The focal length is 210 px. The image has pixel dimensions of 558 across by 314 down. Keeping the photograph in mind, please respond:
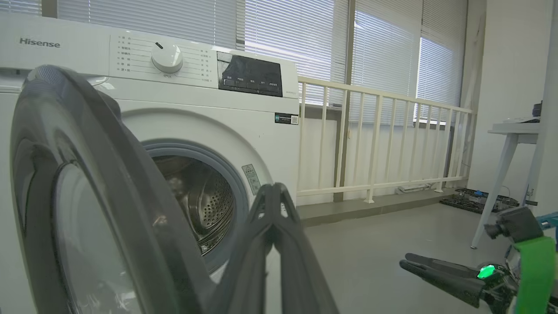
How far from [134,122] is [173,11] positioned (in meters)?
0.94

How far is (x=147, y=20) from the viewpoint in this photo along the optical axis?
1.01m

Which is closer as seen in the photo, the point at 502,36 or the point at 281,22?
the point at 281,22

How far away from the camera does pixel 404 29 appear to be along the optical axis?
1.70 metres

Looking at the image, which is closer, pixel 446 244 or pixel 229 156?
pixel 229 156

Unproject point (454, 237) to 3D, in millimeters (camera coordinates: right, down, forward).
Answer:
(1060, 515, 1266)

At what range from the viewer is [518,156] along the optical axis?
5.889 feet

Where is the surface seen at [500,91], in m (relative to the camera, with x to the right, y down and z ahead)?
(2.012, -0.542, 1.868)

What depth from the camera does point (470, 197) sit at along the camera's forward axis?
5.962 ft

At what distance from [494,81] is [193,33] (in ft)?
8.39

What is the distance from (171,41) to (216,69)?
0.316 feet

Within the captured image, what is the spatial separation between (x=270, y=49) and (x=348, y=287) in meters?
1.26

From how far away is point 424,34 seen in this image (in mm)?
1806

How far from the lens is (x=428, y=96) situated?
1909mm

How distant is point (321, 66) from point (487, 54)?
179.8cm

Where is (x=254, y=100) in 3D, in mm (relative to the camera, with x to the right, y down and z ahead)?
(-52, -116, 491)

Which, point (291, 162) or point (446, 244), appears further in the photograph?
point (446, 244)

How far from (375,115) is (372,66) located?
390mm

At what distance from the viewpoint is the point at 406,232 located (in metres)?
1.33

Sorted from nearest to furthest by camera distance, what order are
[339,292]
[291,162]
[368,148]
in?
[291,162], [339,292], [368,148]

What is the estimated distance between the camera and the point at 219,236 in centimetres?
52.3

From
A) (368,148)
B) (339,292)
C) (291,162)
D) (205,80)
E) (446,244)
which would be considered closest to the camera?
(205,80)

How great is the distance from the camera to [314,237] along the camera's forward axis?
127.4cm
